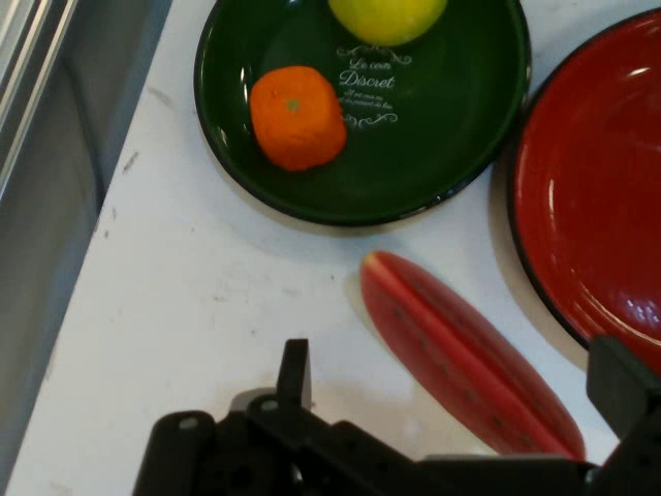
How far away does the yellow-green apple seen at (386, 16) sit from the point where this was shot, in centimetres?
39.3 centimetres
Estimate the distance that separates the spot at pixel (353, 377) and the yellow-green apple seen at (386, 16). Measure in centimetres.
23.0 centimetres
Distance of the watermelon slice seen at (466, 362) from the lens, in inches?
12.8 inches
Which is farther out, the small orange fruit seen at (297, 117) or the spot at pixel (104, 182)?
The spot at pixel (104, 182)
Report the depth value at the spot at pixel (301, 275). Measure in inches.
16.6 inches
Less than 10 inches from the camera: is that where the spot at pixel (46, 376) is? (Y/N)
N
